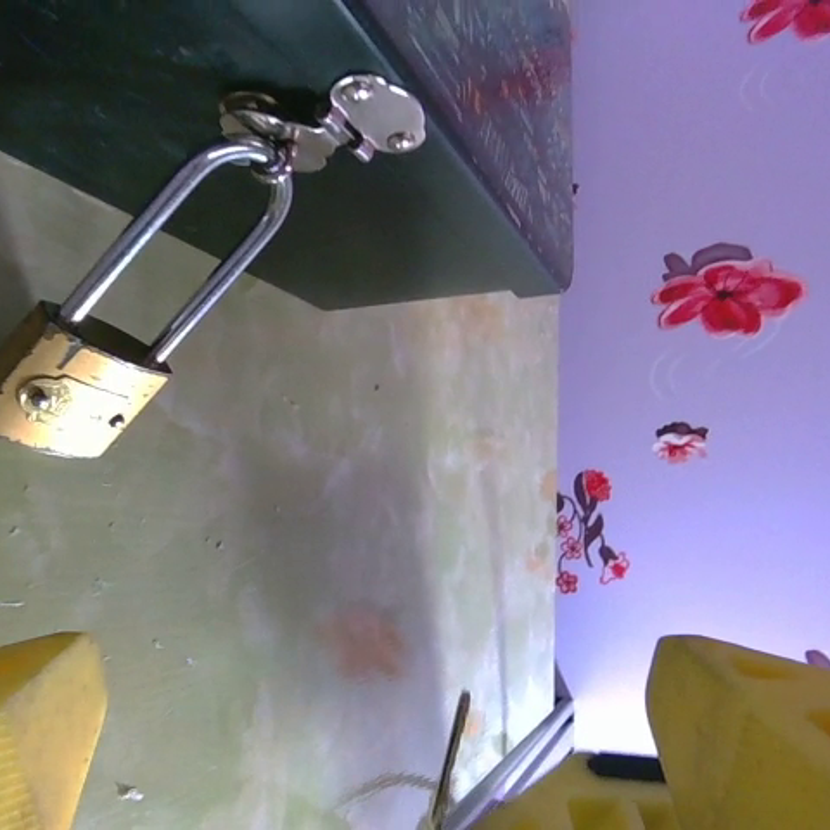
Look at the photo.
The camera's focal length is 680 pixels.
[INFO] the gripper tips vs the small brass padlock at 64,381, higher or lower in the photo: lower
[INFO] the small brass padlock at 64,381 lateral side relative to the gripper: left
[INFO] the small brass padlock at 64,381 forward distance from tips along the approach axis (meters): 0.04
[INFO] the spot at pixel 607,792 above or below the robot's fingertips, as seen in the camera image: below
